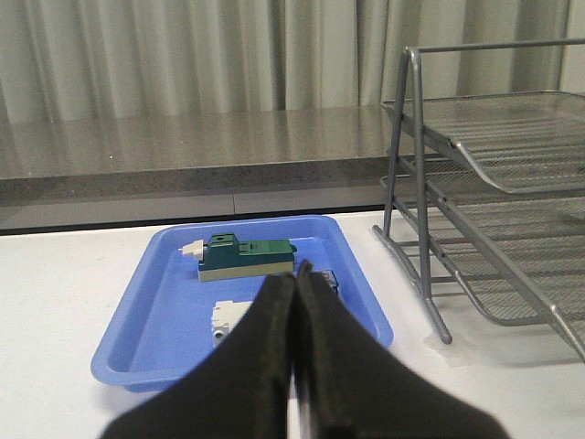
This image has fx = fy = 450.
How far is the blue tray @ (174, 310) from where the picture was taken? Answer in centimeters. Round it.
Approximately 49 centimeters

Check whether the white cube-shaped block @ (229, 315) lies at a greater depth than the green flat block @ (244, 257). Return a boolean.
False

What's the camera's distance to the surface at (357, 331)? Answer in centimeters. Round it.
Approximately 9 centimeters

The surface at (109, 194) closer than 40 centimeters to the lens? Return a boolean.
False

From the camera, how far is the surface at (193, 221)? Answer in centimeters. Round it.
Approximately 75 centimeters

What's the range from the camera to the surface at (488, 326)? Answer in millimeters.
Approximately 445 millimeters

